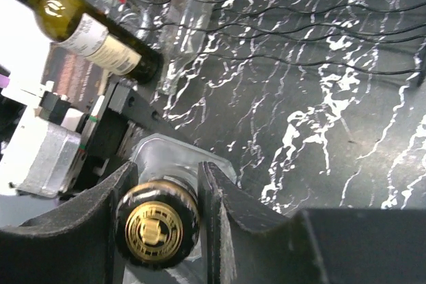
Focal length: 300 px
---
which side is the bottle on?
left
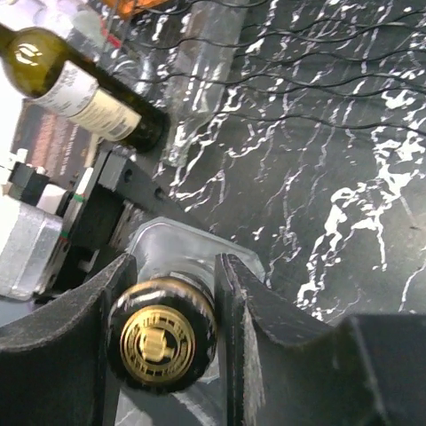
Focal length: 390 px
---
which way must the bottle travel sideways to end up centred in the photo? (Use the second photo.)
right
